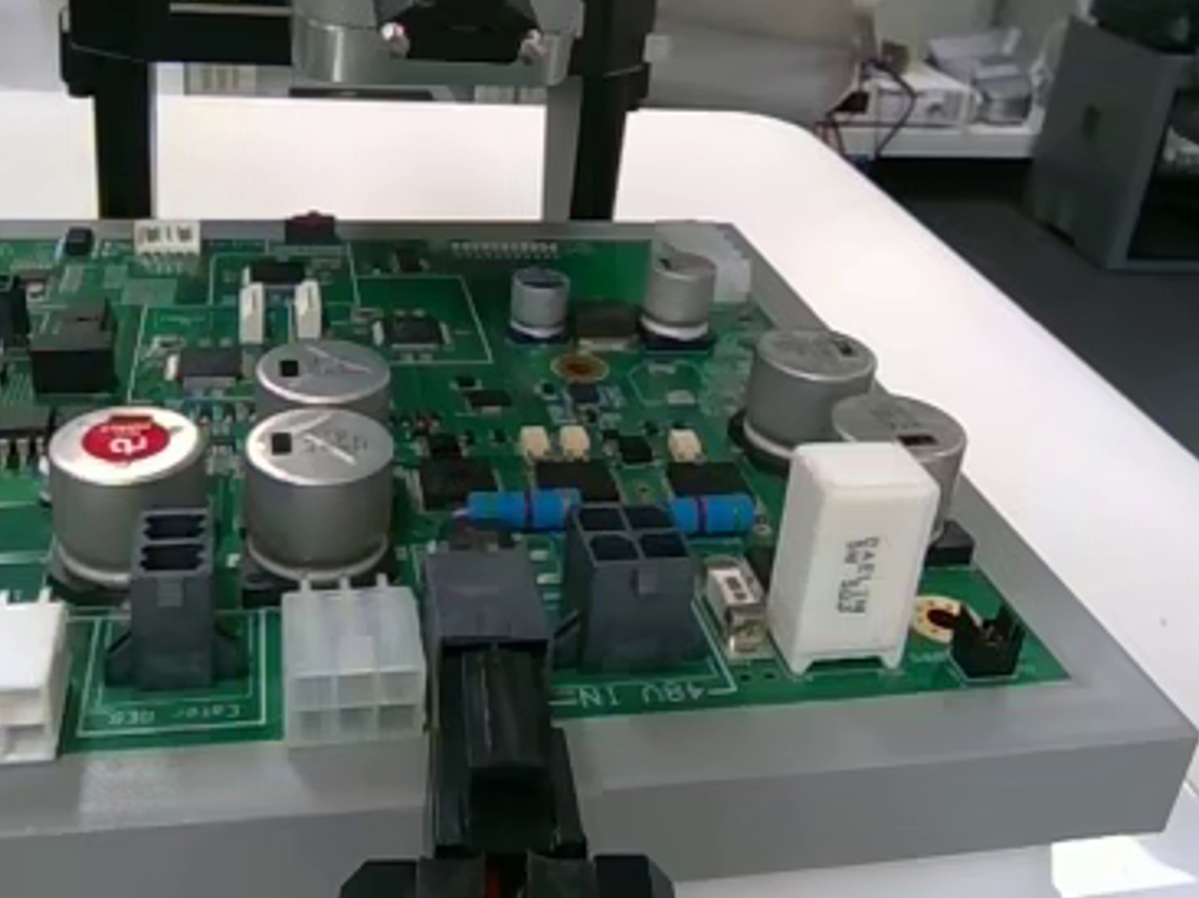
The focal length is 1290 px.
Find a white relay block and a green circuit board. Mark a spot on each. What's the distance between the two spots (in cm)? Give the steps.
White relay block: pixel (853, 542), depth ≈ 14.2 cm
Green circuit board: pixel (466, 375), depth ≈ 20.7 cm
Offset across the image ≈ 4.9 cm
Depth offset = 20.7 - 14.2 = 6.5 cm
Straight-line distance = sqrt(offset across the image^2 + depth offset^2) = sqrt(4.9^2 + 6.5^2) = 8.1 cm
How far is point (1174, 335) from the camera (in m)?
2.421
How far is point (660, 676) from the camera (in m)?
0.144
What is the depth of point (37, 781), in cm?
12.3
